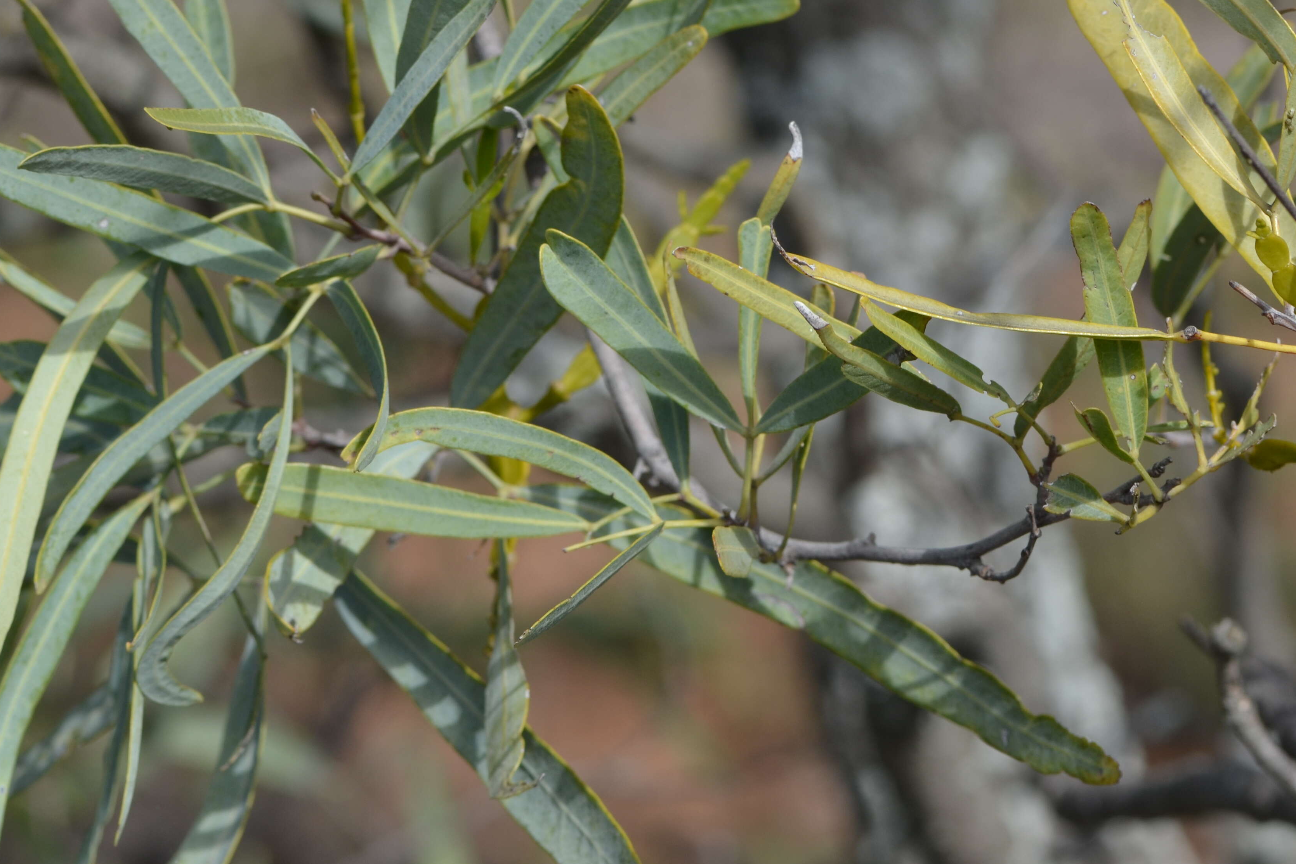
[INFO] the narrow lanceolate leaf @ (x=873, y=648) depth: 18 centimetres
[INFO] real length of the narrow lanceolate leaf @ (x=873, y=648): 9 centimetres
